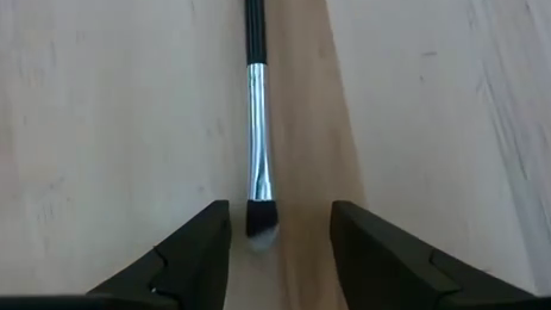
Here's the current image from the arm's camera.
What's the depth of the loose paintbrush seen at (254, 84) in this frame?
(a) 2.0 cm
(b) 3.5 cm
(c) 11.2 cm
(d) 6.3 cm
c
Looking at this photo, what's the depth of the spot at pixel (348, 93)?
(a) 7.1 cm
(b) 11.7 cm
b
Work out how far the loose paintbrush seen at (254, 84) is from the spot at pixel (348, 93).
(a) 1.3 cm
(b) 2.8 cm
b
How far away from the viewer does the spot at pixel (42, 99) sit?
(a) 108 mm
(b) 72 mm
a
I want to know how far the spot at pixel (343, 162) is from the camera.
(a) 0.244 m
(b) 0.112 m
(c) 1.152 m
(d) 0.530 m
b
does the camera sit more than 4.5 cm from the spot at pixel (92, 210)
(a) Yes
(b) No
a
